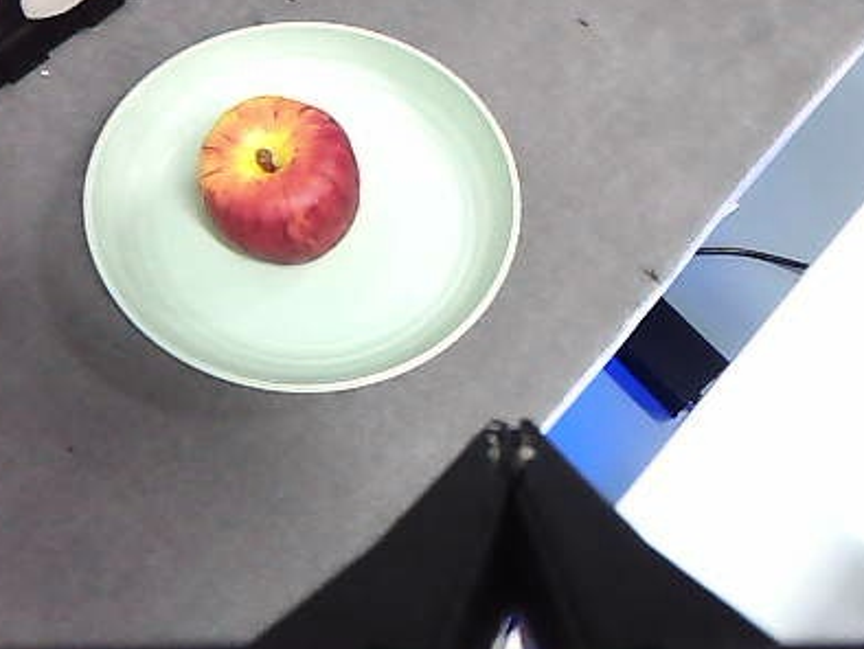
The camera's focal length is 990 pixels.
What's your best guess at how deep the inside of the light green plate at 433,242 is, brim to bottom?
About 18 millimeters.

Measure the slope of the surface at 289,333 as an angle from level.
About 1 degree.

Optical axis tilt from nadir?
About 23 degrees.

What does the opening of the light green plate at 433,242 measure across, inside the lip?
About 182 millimeters.

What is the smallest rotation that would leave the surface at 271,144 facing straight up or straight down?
About 9 degrees.

